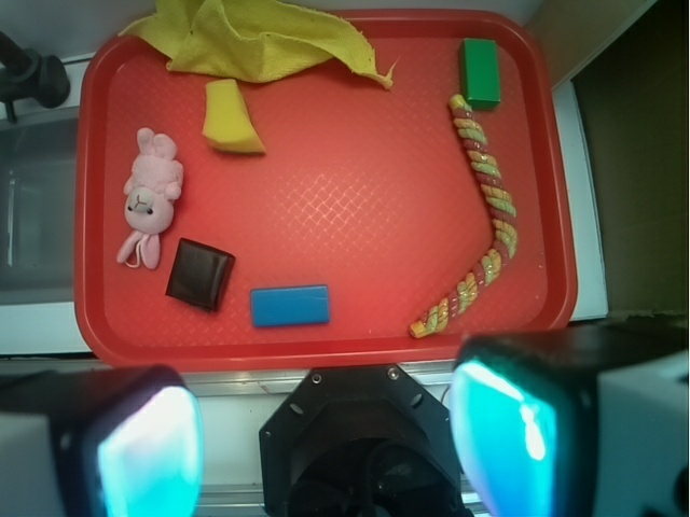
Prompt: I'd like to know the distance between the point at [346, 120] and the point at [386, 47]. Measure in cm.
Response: 8.3 centimetres

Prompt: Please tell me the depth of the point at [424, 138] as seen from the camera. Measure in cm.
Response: 32.0 centimetres

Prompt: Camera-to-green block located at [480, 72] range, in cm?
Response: 31.1 centimetres

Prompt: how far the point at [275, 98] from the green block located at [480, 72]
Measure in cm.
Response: 18.7 centimetres

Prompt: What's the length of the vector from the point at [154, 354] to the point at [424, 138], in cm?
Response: 30.0 centimetres

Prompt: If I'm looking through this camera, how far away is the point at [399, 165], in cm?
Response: 31.7 centimetres

